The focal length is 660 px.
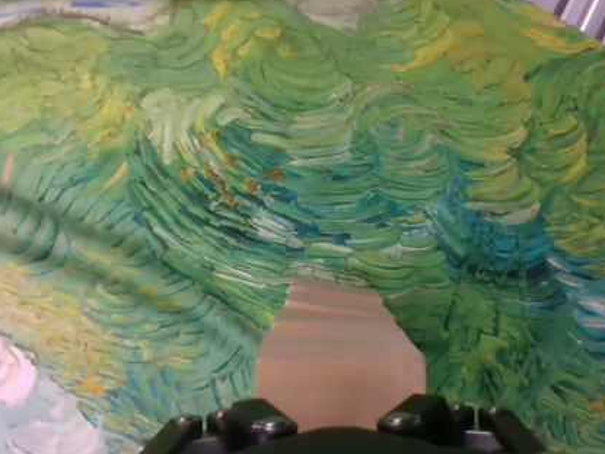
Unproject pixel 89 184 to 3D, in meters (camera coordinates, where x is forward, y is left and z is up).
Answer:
(0.530, 0.166, 0.033)

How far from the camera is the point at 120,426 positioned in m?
0.525

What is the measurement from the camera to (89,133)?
20.90 inches

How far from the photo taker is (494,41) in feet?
1.722

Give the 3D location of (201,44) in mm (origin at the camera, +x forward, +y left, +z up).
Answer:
(530, 79, 145)

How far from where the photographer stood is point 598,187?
521 millimetres

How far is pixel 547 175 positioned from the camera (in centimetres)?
52.2

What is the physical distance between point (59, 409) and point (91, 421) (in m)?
0.026

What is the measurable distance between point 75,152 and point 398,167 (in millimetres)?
255

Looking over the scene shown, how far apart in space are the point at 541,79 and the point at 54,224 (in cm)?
40.3

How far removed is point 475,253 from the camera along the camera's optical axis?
52.2 centimetres

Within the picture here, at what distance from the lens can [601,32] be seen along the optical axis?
20.66 inches

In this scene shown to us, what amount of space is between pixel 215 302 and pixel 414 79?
0.239 meters

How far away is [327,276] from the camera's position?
20.73 inches

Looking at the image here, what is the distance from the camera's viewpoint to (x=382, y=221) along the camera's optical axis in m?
0.524

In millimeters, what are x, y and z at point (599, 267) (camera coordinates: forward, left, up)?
(519, -240, -33)

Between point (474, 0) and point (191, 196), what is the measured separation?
0.905ft

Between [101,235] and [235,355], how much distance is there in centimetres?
14.0
